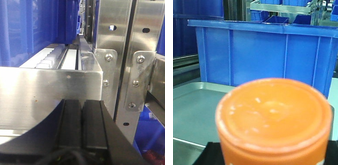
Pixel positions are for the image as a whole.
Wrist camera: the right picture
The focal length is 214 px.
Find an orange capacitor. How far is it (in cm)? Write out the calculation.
Location: (274, 130)
Edge pixels: (220, 143), (327, 143)
Apparent size = 327 − 220 = 107 px
Actual size ≈ 4.0 cm
Depth = focal length × actual size ÷ apparent size = 214 × 4.0 ÷ 107 = 8.0 cm
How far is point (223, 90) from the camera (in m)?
0.529
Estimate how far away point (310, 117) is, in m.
0.081
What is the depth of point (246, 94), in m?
0.093
